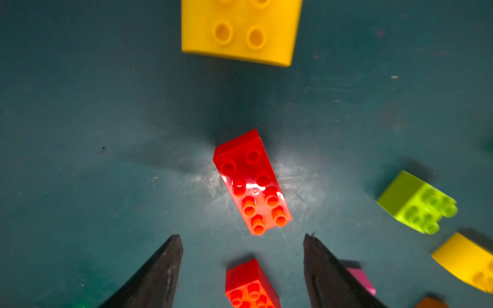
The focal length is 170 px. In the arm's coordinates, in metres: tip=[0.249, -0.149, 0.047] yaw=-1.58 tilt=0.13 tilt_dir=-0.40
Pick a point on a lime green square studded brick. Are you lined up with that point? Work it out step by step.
Lime green square studded brick: at (411, 200)
Where the gripper would land: (242, 217)
Gap right in the picture ≈ 0.123 m
Gap up in the picture ≈ 0.003 m
Picture right, in the arm's axes = (cos(yaw), sin(yaw)) = (cos(-1.58), sin(-1.58)) = (-0.009, -1.000)
Picture up, in the arm's axes = (-sin(yaw), cos(yaw)) = (1.000, -0.009)
Move = gap right × picture right + gap up × picture up = 0.123 × (-0.009, -1.000) + 0.003 × (1.000, -0.009) = (0.002, -0.123) m
Target = tip + move = (0.249, -0.149) + (0.002, -0.123) = (0.251, -0.272) m
Distance to move = √(0.002² + (-0.123)²) = 0.123 m
Lined up (within 0.02 m)? 0.123 ≥ 0.02, so no
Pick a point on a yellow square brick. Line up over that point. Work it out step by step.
Yellow square brick: at (247, 30)
Where the gripper would land: (242, 217)
Gap right in the picture ≈ 0.004 m
Gap up in the picture ≈ 0.101 m
Picture right, in the arm's axes = (cos(yaw), sin(yaw)) = (cos(-1.58), sin(-1.58)) = (-0.009, -1.000)
Picture up, in the arm's axes = (-sin(yaw), cos(yaw)) = (1.000, -0.009)
Move = gap right × picture right + gap up × picture up = 0.004 × (-0.009, -1.000) + 0.101 × (1.000, -0.009) = (0.101, -0.005) m
Target = tip + move = (0.249, -0.149) + (0.101, -0.005) = (0.350, -0.154) m
Distance to move = √(0.101² + (-0.005)²) = 0.101 m
Already lined up (within 0.02 m)? 0.101 ≥ 0.02, so no
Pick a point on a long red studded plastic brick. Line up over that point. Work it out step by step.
Long red studded plastic brick: at (240, 158)
Where the gripper would land: (242, 217)
Gap right in the picture ≈ 0.000 m
Gap up in the picture ≈ 0.040 m
Picture right, in the arm's axes = (cos(yaw), sin(yaw)) = (cos(-1.58), sin(-1.58)) = (-0.009, -1.000)
Picture up, in the arm's axes = (-sin(yaw), cos(yaw)) = (1.000, -0.009)
Move = gap right × picture right + gap up × picture up = 0.000 × (-0.009, -1.000) + 0.040 × (1.000, -0.009) = (0.040, 0.000) m
Target = tip + move = (0.249, -0.149) + (0.040, 0.000) = (0.289, -0.149) m
Distance to move = √(0.040² + 0.000²) = 0.040 m
Already lined up (within 0.02 m)? 0.040 ≥ 0.02, so no
